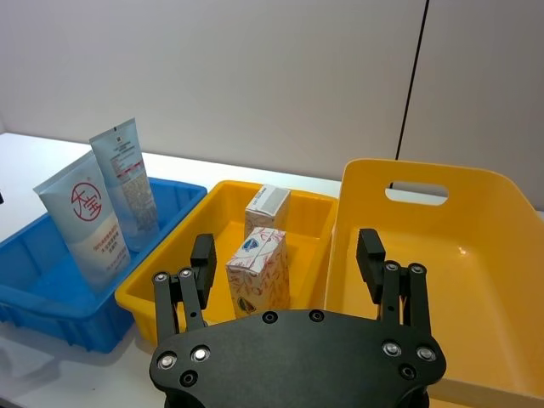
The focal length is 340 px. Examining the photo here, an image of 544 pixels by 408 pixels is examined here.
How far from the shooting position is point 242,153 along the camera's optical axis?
0.642 meters

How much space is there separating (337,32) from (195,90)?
266 millimetres

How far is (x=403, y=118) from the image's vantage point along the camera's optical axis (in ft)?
1.624

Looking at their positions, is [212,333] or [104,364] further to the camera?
[104,364]

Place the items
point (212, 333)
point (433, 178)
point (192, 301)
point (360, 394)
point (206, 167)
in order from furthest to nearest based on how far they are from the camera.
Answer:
point (206, 167), point (433, 178), point (192, 301), point (212, 333), point (360, 394)

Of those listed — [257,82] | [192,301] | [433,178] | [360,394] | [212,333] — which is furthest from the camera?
[257,82]

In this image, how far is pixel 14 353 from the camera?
33.4 cm

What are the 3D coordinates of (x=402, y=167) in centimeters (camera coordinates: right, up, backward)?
(14.9, 4.2, -38.5)

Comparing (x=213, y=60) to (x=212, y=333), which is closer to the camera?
(x=212, y=333)

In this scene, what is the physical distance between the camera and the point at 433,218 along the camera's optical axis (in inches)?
16.41

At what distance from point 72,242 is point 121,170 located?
99mm

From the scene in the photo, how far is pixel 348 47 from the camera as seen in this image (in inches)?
18.24

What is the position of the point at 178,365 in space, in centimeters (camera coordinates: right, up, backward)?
(-3.0, -5.2, -10.6)

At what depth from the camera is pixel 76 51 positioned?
24.26 inches

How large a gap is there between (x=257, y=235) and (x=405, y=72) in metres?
0.326

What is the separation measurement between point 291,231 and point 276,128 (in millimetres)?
199

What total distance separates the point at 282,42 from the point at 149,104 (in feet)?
0.977

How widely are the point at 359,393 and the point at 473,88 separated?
18.41 inches

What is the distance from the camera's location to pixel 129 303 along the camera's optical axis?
0.301 m

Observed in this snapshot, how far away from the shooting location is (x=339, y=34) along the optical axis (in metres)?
0.457

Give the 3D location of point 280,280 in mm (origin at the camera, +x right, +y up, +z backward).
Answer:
(7, -73, -314)

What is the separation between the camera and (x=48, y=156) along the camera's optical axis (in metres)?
0.702

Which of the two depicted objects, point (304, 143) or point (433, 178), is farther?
point (304, 143)
